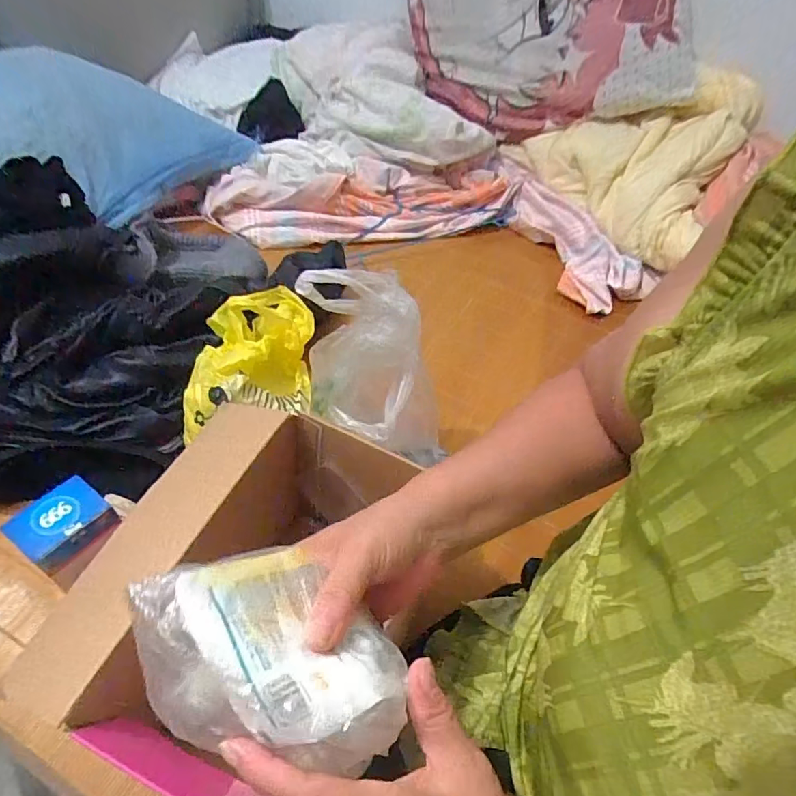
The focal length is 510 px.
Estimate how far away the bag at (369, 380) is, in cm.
44.5
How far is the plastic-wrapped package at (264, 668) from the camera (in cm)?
27.0
